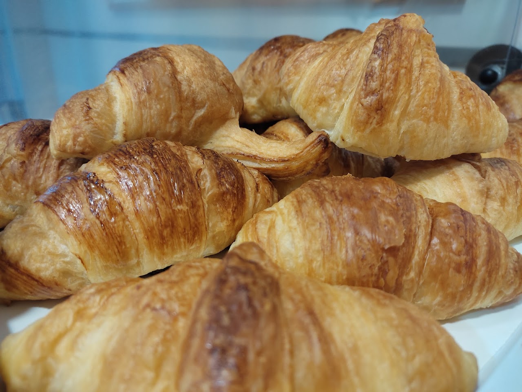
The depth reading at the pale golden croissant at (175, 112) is 27.9 cm.
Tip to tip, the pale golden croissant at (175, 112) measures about 13.0 cm.
